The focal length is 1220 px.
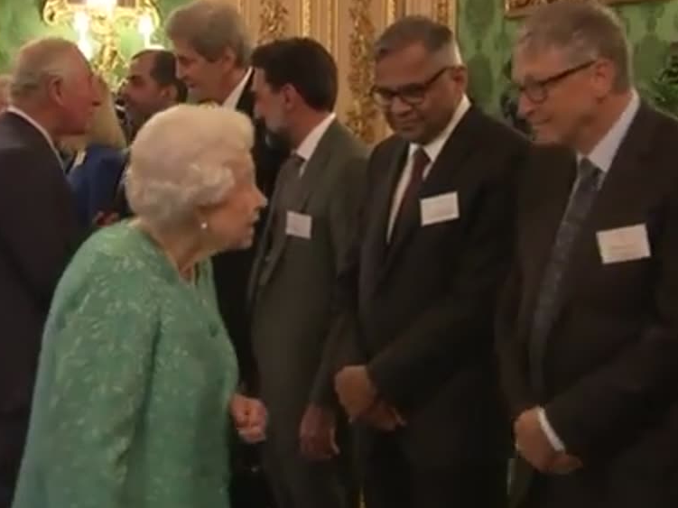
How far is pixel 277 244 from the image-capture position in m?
3.05

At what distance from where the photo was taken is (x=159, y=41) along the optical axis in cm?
903

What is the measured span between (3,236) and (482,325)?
1.21m

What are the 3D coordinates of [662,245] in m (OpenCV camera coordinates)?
(0.57, -0.01, 2.13)

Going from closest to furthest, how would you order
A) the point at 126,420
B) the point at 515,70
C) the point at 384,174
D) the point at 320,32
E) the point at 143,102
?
the point at 126,420
the point at 515,70
the point at 384,174
the point at 143,102
the point at 320,32

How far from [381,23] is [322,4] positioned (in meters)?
0.56

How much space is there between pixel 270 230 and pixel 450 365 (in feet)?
2.36

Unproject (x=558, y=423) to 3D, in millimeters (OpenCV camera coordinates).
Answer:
(389, 301, 2156)

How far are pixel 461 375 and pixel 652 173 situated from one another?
0.70 metres

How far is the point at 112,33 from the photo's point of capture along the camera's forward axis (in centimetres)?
891

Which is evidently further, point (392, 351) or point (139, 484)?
point (392, 351)

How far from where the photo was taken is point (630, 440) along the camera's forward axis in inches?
85.1

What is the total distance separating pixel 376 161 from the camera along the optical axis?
289 centimetres

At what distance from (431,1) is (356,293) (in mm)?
4872

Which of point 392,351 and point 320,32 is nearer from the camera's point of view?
point 392,351

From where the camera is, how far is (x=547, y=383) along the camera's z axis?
89.0 inches

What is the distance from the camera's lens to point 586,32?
2225mm

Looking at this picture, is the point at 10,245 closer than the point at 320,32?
Yes

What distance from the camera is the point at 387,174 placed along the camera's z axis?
2.81m

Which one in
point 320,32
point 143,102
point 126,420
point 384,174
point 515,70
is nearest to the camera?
point 126,420

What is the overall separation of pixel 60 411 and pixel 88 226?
1.92 meters

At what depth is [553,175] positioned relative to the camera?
2.37 m

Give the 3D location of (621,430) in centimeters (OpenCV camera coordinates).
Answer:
(50, 31, 214)
